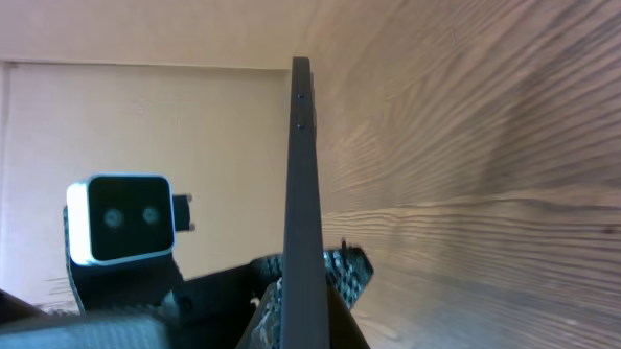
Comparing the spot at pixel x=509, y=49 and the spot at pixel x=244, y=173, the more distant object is the spot at pixel x=244, y=173.
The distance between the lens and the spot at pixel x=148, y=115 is 87.6 centimetres.
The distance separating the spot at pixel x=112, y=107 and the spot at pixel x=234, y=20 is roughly 42.3 centimetres.
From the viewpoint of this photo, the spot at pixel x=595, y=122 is 18.6 centimetres away.
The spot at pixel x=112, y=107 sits 86.1 centimetres from the camera.
